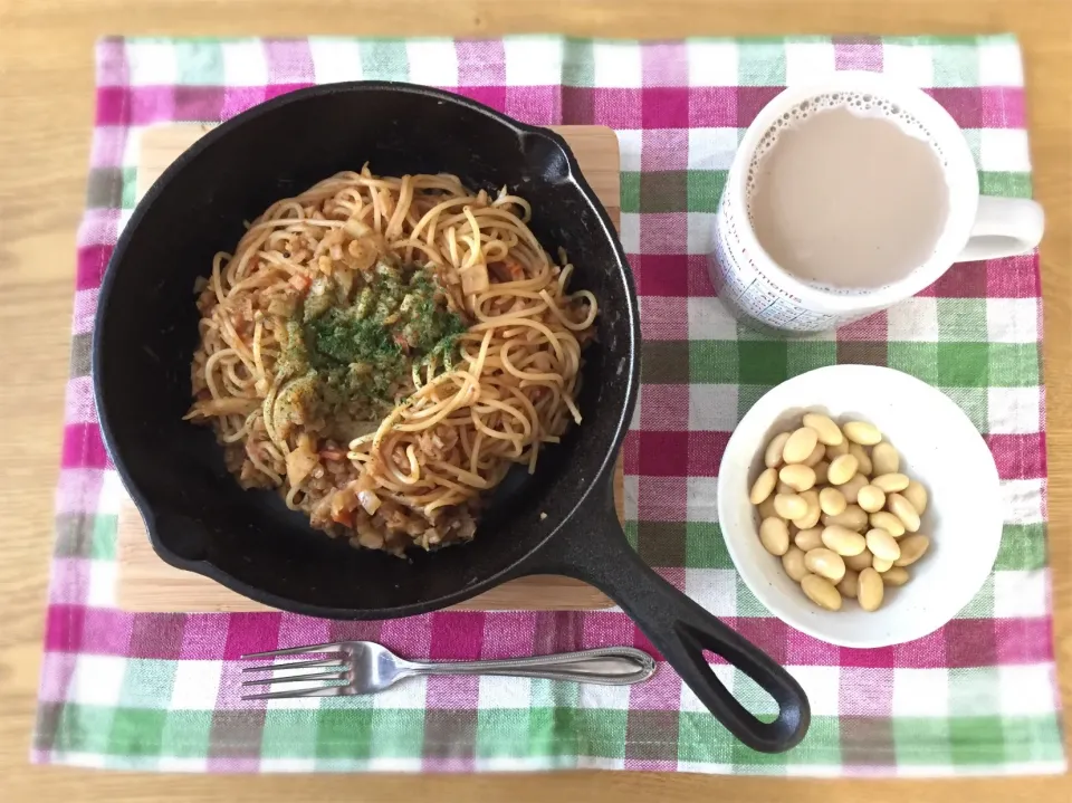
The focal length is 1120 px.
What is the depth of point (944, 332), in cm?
48.6
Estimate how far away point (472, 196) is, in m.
0.463
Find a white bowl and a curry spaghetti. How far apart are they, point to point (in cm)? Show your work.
White bowl: at (921, 459), depth ≈ 44.5 cm
Curry spaghetti: at (388, 353), depth ≈ 43.0 cm
Difference across the image ≈ 21.5 cm
Depth difference = 44.5 − 43.0 = 1.5 cm
Distance = √(difference across the image² + depth difference²) = √(21.5² + 1.5²) = 21.6 cm
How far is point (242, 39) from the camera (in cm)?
51.3
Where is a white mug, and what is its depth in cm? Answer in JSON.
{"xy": [829, 306], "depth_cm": 40.8}
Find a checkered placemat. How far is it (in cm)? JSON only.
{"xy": [667, 451], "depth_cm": 47.9}
